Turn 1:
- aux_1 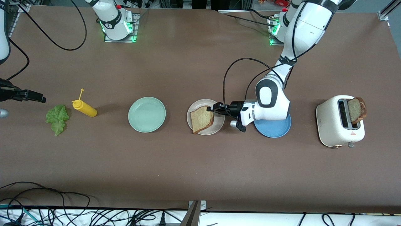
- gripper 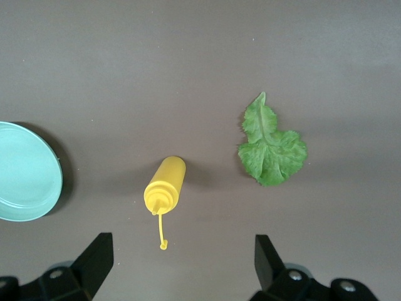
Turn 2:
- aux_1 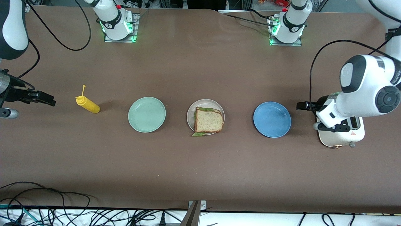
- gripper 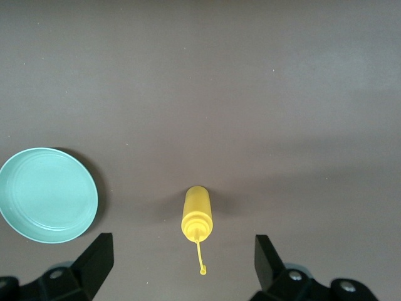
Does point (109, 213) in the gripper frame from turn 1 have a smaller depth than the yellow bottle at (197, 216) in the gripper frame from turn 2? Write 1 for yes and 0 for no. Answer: 0
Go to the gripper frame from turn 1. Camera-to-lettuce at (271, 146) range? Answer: 0.444 metres
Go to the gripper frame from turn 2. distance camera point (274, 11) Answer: 0.443 metres
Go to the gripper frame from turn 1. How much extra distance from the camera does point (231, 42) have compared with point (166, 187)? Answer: 0.077 metres
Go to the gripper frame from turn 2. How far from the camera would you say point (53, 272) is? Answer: 0.106 metres
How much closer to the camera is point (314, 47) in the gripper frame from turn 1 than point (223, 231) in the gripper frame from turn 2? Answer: 0.116 metres
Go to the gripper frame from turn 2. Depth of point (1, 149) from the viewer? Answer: 0.482 metres
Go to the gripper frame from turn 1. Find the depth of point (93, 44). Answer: 0.411 metres
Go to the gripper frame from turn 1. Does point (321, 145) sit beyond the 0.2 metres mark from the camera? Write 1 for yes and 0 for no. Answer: 1
